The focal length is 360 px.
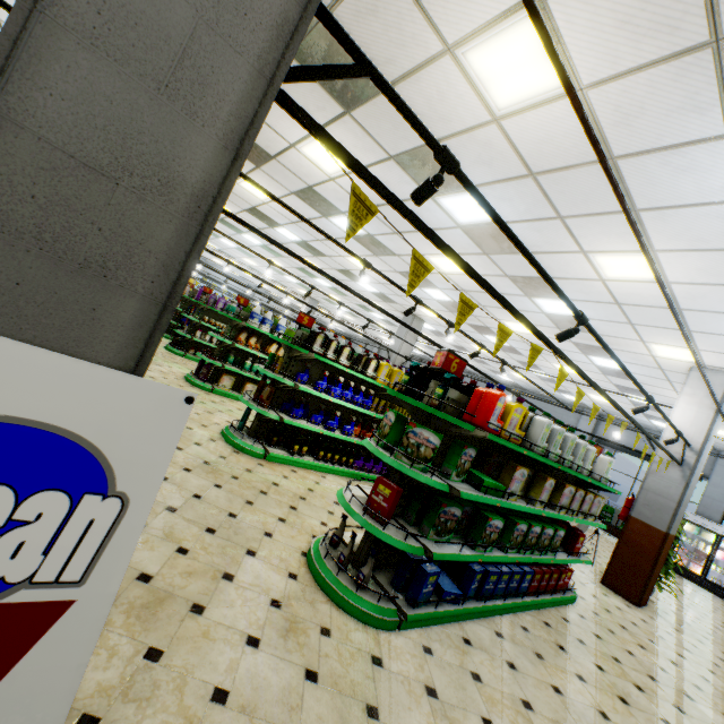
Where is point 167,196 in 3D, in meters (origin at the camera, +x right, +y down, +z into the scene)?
(-0.69, -0.59, 1.29)

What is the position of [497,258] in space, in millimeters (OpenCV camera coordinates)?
(2572, -1969, 6887)

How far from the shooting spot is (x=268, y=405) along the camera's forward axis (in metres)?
6.12

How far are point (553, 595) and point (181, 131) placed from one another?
6.74 meters

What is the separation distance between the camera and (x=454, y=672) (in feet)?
9.84

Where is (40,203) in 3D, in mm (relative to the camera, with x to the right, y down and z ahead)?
(-984, -486, 1106)

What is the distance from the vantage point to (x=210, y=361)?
8.89 meters

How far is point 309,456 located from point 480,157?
5.42 m

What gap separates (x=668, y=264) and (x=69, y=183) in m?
6.37

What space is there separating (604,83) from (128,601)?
17.4ft

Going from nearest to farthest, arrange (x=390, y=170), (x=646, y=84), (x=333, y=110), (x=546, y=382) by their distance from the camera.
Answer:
1. (x=646, y=84)
2. (x=333, y=110)
3. (x=390, y=170)
4. (x=546, y=382)

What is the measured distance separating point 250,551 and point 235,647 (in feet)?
3.55

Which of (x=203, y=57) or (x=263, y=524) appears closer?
(x=203, y=57)

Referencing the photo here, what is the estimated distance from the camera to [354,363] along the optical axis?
6930 millimetres

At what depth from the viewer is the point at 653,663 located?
4879 millimetres

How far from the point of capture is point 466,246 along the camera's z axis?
6.94m

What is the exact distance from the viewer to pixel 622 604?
6.84m

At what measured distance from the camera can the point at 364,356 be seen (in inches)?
272

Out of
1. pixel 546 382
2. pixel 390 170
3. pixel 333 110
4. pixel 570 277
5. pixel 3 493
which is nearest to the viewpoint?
pixel 3 493

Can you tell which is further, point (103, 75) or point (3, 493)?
point (103, 75)

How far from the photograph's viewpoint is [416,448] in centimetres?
337

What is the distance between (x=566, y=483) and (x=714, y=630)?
24.0ft

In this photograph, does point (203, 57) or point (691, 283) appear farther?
point (691, 283)
